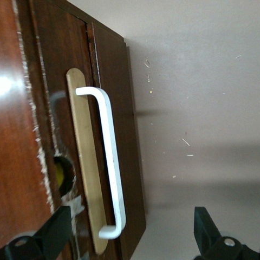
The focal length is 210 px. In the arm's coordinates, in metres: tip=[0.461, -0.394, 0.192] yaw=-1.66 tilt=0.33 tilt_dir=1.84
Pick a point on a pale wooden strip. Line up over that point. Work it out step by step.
Pale wooden strip: at (85, 168)
Spot straight below the gripper: (176, 146)
Error right in the picture ≈ -0.059 m
Error up in the picture ≈ 0.020 m, ignoring height (the point only appears below the landing spot because of the viewpoint)
Picture right, in the arm's axes = (cos(yaw), sin(yaw)) = (cos(-1.66), sin(-1.66)) = (-0.089, -0.996)
Picture up, in the arm's axes = (-sin(yaw), cos(yaw)) = (0.996, -0.089)
Move = error right × picture right + error up × picture up = -0.059 × (-0.089, -0.996) + 0.020 × (0.996, -0.089) = (0.025, 0.057) m
New position = tip + move = (0.461, -0.394) + (0.025, 0.057) = (0.486, -0.337) m
Distance to move = √(0.025² + 0.057²) = 0.062 m
Lined up already (within 0.02 m)? 0.062 ≥ 0.02, so no
